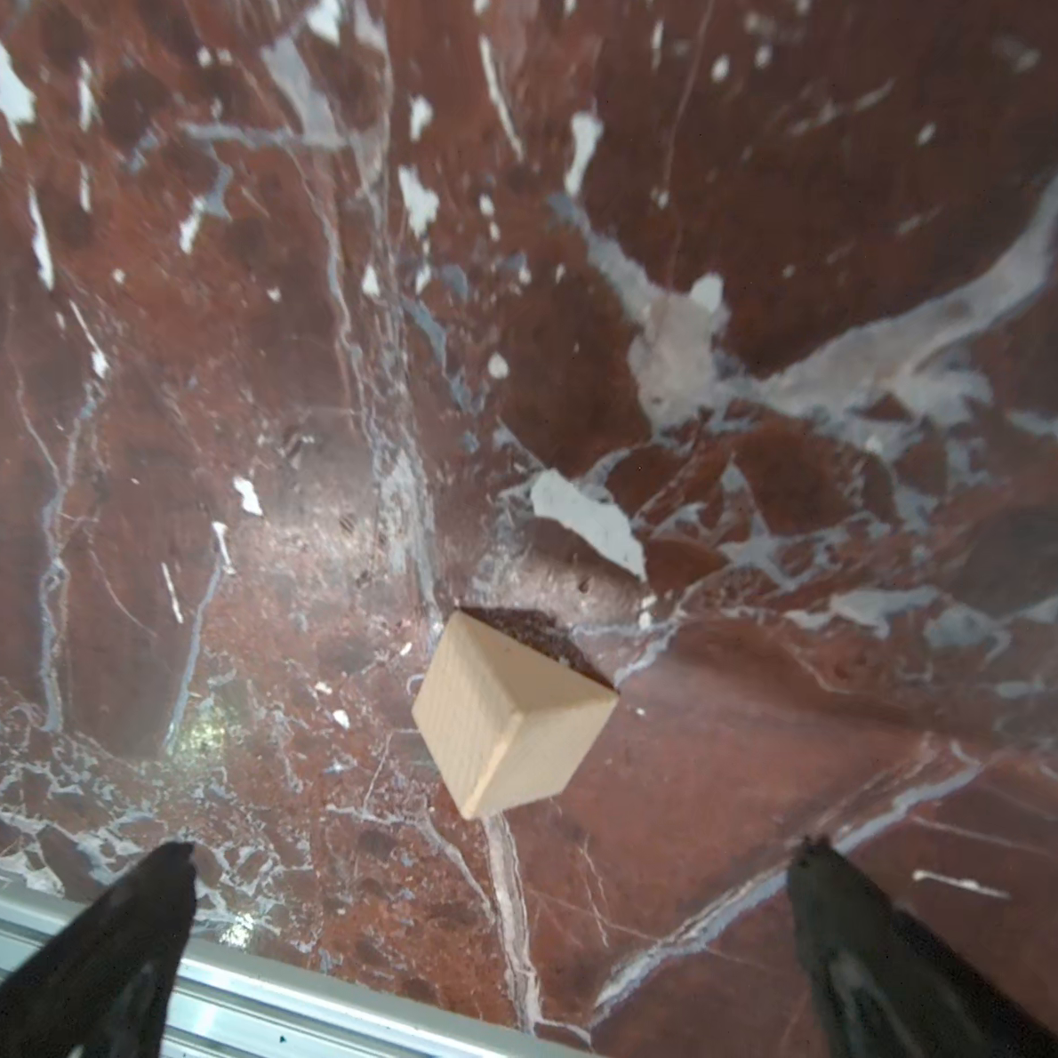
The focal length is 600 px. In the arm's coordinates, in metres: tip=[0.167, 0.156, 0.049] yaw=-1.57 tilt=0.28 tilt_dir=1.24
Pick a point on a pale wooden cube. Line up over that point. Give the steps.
Pale wooden cube: at (510, 715)
Going straight down, the gripper lands at: (511, 762)
Error right in the image ≈ -0.001 m
Error up in the image ≈ 0.010 m
Image right, in the arm's axes = (cos(yaw), sin(yaw)) = (cos(-1.57), sin(-1.57)) = (0.001, -1.000)
Image up, in the arm's axes = (-sin(yaw), cos(yaw)) = (1.000, 0.001)
Move = error right × image right + error up × image up = -0.001 × (0.001, -1.000) + 0.010 × (1.000, 0.001) = (0.010, 0.001) m
New position = tip + move = (0.167, 0.156) + (0.010, 0.001) = (0.177, 0.157) m
Length of the move = √(0.010² + 0.001²) = 0.010 m
Lined up before moving (within 0.02 m)? 0.010 < 0.02, so yes
